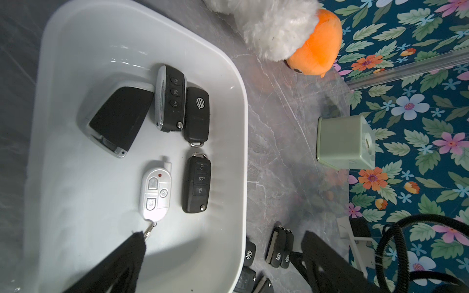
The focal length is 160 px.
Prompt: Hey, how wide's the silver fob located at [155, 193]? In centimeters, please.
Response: 2.9

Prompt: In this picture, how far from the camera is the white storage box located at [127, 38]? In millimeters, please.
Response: 134

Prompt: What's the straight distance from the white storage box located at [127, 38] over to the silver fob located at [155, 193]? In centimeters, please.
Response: 13.5

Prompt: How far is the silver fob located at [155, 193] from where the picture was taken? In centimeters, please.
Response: 17.4

